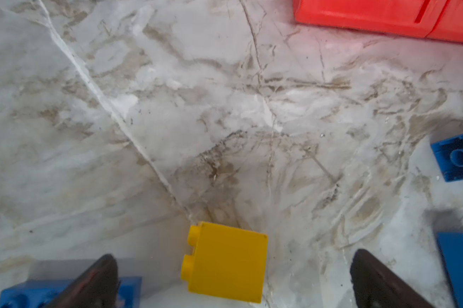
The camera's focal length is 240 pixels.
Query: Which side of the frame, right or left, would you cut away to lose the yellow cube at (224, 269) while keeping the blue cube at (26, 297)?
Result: Right.
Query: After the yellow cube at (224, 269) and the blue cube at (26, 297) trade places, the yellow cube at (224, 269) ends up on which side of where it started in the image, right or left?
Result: Left.
